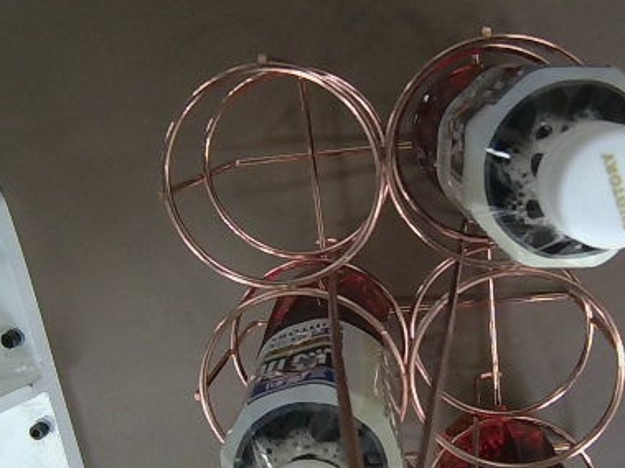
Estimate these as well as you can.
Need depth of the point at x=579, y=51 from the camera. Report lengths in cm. 38.0
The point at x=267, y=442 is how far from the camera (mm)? 256
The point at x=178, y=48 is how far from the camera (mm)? 428
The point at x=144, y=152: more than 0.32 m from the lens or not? Yes.
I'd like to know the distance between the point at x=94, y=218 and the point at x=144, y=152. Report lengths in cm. 5.1
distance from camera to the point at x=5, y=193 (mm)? 471
